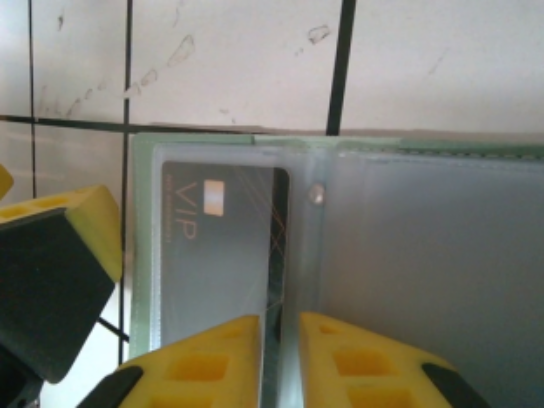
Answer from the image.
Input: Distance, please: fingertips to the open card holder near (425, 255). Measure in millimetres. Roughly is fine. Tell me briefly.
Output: About 44 mm from the open card holder near (425, 255).
